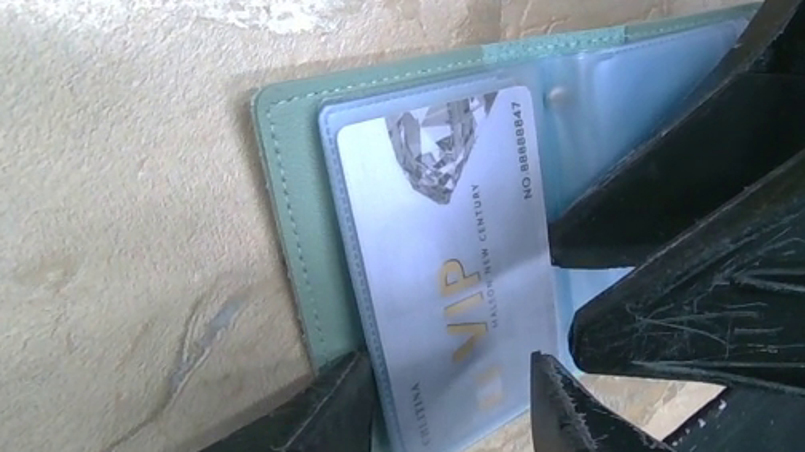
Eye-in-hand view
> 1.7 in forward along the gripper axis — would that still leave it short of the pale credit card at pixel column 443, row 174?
Nope.
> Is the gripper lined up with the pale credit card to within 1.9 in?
Yep.
